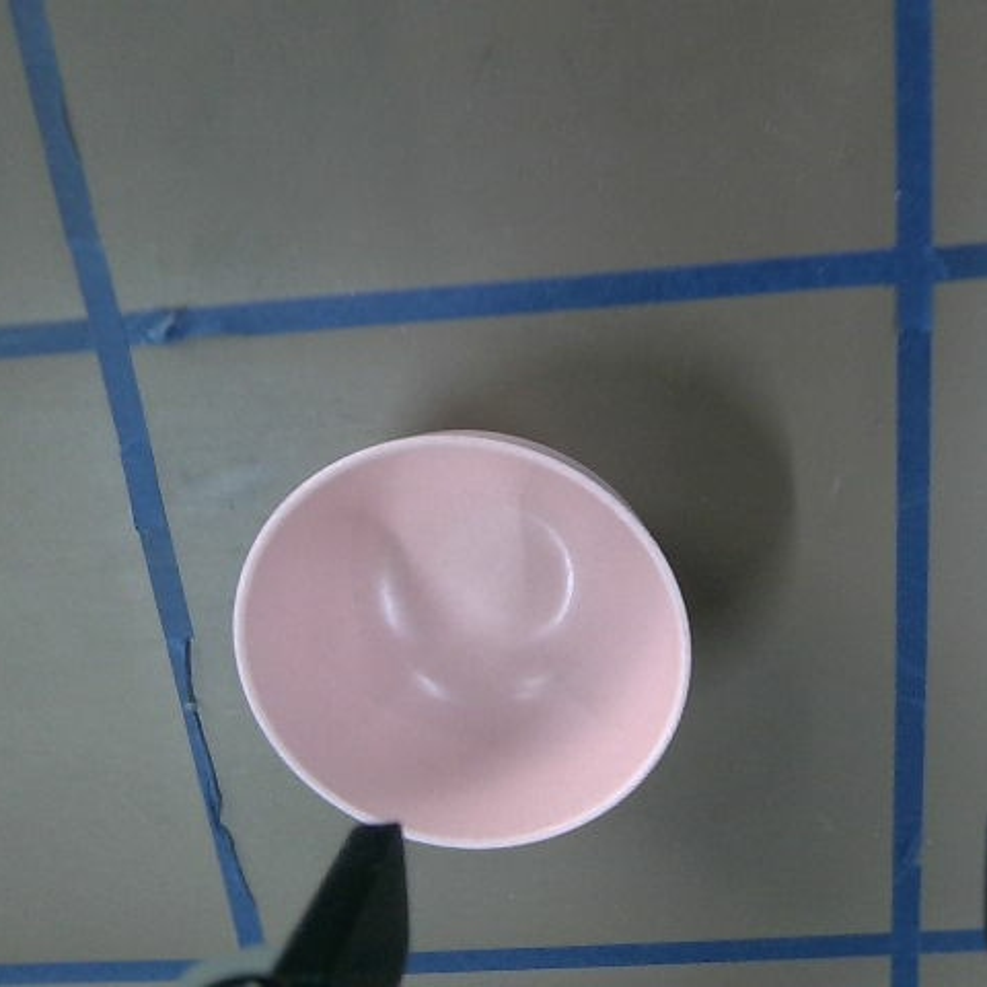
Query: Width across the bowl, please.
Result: 0.118 meters
